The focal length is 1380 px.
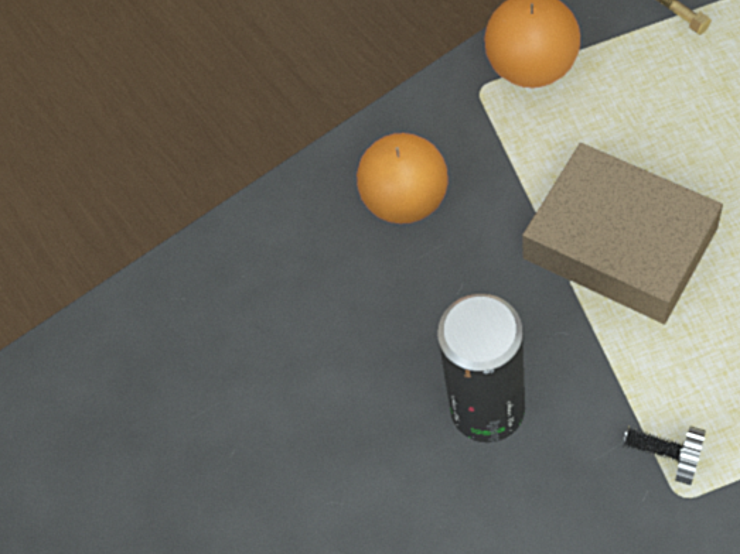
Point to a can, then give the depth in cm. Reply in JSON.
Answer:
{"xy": [483, 366], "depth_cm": 85.3}

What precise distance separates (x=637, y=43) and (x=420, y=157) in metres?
0.230

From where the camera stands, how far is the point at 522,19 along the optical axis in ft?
3.447

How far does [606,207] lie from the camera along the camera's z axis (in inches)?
39.44

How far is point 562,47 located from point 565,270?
0.177m

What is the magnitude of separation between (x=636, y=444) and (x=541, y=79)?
302 millimetres

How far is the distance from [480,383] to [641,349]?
0.562ft

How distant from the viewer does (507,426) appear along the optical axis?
94.6cm

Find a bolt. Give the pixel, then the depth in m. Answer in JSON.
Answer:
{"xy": [671, 450], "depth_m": 0.926}

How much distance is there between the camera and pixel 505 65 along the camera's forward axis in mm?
1064

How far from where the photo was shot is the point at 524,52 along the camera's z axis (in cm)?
105.0

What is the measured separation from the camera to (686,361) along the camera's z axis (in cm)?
98.0

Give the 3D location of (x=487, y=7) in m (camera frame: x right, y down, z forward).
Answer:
(0.197, -0.452, 2.296)

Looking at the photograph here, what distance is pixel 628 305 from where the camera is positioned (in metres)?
1.000

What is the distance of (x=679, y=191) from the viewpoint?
3.284 ft

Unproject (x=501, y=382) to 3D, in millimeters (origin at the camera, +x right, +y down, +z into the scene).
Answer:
(84, 67, 876)

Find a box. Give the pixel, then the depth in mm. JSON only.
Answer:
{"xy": [621, 232], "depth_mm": 991}
